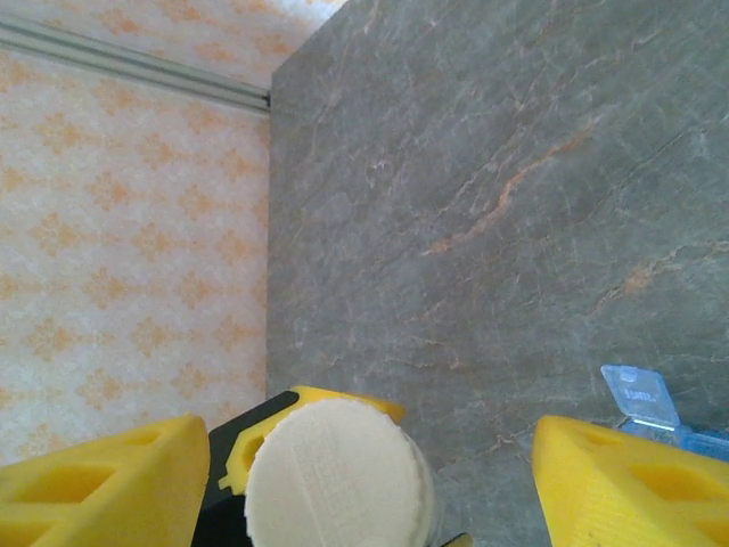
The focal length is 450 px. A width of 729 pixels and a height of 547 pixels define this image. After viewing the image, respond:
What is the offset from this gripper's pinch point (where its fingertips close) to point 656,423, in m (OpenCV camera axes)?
(0.148, 0.044, 0.134)

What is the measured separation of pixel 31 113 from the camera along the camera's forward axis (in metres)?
0.598

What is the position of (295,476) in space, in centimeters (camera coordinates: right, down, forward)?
(-1.6, 4.5, 9.7)

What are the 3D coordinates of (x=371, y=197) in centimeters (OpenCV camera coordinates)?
(0.3, -7.7, 47.6)

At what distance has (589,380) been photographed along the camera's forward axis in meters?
0.278

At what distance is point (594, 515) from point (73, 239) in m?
0.715

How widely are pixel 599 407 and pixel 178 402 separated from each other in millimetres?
617

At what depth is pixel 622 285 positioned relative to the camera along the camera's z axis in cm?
26.5

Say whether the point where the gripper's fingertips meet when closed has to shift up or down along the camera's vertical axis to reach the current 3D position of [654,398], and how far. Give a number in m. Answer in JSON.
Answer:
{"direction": "down", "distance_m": 0.028}

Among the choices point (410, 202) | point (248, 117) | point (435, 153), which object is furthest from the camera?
point (248, 117)

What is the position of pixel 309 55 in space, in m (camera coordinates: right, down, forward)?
(-0.083, -0.296, 0.611)

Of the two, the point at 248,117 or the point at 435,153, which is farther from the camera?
the point at 248,117

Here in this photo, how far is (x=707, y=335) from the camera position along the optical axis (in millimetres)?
229

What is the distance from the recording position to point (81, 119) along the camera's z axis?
63.2 cm

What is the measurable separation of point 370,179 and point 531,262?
21.9 cm

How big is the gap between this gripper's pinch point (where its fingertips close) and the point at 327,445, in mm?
12

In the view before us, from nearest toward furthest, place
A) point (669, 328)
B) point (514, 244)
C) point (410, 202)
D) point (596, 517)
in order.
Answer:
point (596, 517)
point (669, 328)
point (514, 244)
point (410, 202)

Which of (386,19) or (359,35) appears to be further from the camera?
(359,35)

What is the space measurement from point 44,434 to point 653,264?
0.720 meters

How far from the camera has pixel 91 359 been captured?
0.625 meters

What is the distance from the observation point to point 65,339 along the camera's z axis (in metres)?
0.608

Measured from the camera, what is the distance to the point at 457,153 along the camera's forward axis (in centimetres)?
37.8

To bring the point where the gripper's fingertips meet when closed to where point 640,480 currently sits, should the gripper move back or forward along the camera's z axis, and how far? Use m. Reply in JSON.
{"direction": "back", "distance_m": 0.025}

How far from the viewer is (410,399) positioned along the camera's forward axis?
1.359 feet

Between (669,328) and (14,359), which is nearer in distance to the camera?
(669,328)

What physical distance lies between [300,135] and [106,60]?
0.305m

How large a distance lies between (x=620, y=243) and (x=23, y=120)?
722mm
